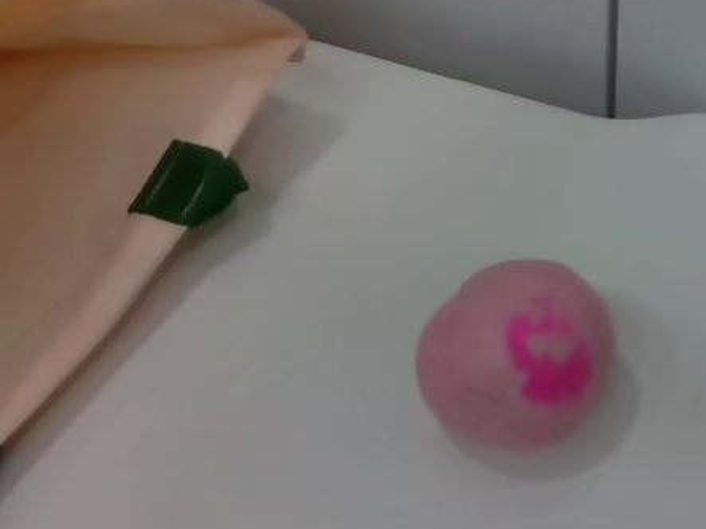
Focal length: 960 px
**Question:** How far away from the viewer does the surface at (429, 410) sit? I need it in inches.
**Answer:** The depth is 13.5 in.

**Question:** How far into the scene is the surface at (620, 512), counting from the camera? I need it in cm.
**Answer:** 30.4 cm.

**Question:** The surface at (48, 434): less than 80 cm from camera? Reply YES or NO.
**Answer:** YES

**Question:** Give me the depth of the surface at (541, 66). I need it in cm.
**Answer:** Approximately 48.0 cm.

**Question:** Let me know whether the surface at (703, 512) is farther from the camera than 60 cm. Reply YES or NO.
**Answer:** NO

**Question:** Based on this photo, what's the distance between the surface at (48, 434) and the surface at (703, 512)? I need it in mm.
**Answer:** Looks like 235 mm.

